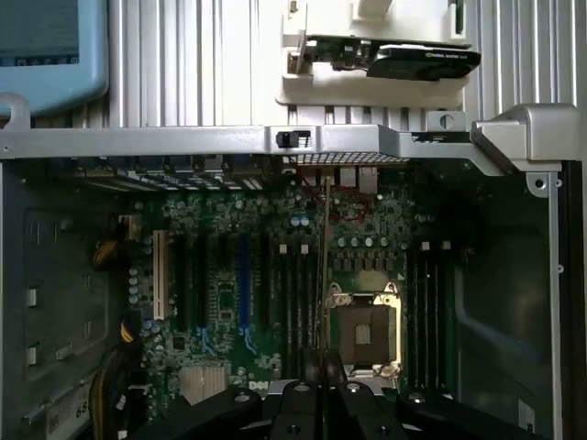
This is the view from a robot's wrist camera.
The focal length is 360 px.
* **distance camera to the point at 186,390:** 35.0 cm
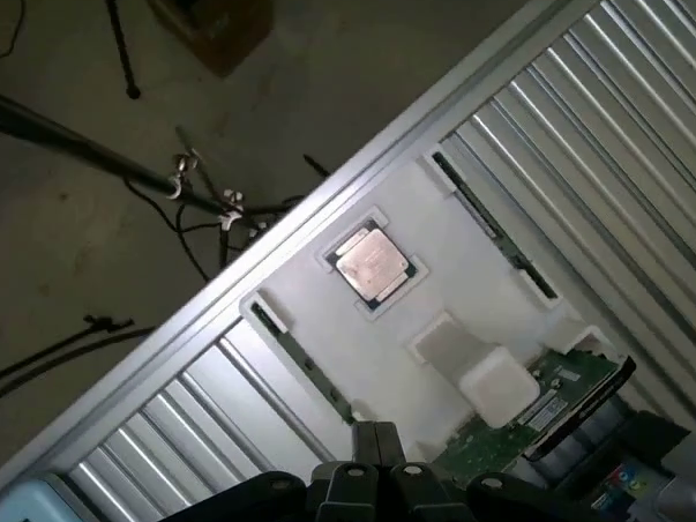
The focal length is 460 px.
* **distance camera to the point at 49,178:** 119.8 cm
